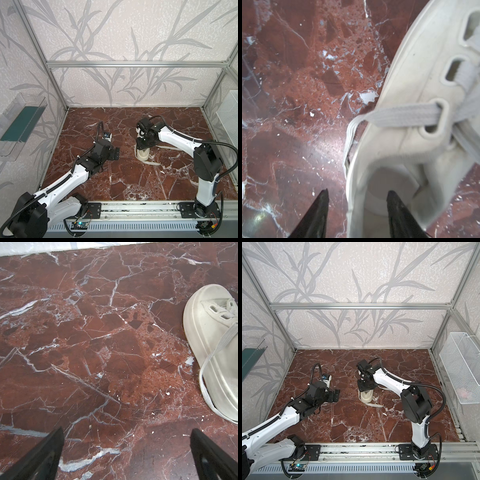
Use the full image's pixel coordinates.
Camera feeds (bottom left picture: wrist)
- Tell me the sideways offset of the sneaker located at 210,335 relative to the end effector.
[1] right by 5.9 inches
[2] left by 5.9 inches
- [1] right by 5.9 inches
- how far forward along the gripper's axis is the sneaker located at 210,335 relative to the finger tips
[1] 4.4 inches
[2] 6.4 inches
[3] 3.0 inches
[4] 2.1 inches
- [2] 6.4 inches
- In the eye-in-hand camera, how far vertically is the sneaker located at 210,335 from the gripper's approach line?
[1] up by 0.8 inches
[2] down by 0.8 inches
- [1] up by 0.8 inches
